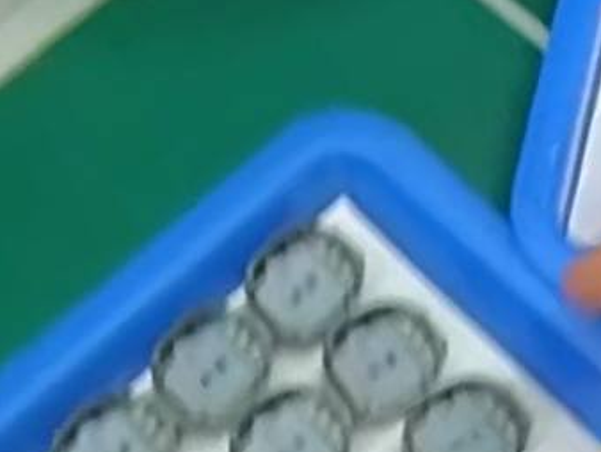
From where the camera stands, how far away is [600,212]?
13.73 inches

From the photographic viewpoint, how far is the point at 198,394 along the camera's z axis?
29.6 centimetres

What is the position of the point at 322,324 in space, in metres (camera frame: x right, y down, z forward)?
(0.005, 0.023, 0.305)

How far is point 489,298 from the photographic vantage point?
0.305 metres

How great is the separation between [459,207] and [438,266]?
0.019 m

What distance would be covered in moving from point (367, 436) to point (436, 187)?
6.0 centimetres

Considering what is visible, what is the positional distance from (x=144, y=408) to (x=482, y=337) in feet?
0.270

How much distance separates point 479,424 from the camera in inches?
11.57

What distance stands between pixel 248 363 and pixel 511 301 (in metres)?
0.063

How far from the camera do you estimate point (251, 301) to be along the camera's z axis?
30.3 cm

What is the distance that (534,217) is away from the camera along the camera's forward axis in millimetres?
303

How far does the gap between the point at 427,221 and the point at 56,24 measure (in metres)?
0.114

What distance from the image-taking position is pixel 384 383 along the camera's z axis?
299 mm

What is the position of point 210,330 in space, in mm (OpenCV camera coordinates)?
(-21, 24, 301)

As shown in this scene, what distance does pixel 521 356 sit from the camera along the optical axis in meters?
0.304

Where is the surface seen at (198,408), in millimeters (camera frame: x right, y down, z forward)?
(-24, 42, 295)

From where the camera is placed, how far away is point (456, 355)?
30.8 cm
